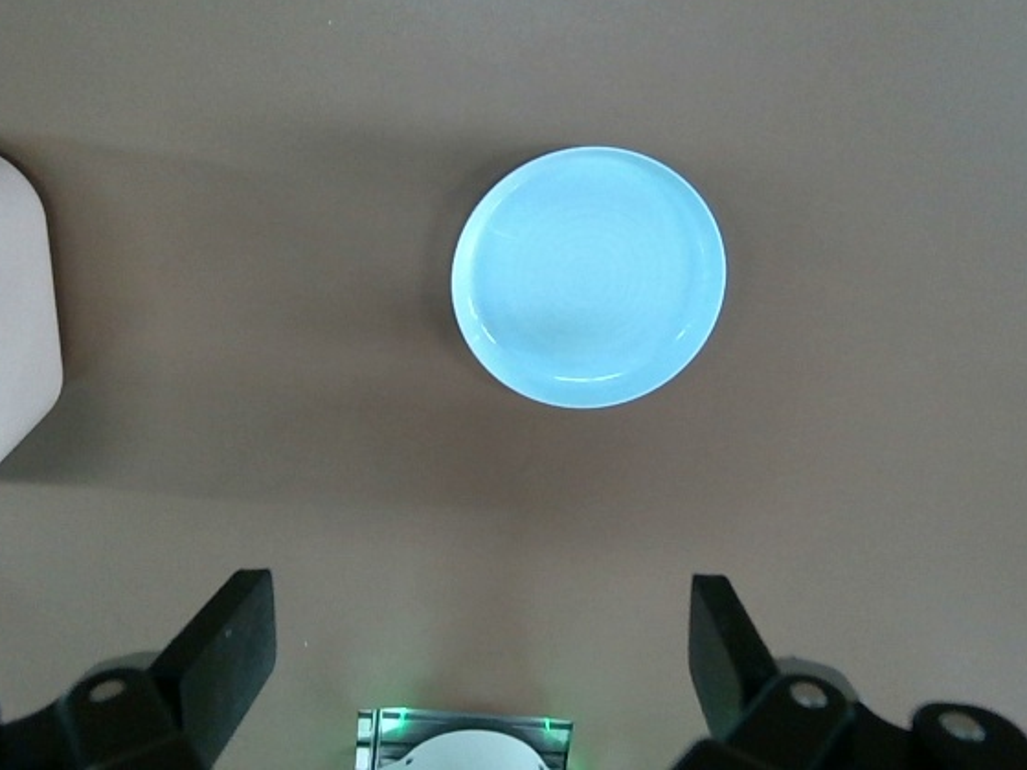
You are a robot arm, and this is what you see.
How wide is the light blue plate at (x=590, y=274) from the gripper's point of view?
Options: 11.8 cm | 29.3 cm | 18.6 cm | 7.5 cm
18.6 cm
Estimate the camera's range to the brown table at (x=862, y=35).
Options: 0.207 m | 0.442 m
0.442 m
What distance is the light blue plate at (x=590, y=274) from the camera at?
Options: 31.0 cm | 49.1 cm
49.1 cm
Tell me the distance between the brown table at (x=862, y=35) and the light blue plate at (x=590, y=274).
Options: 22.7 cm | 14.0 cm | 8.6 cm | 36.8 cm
22.7 cm
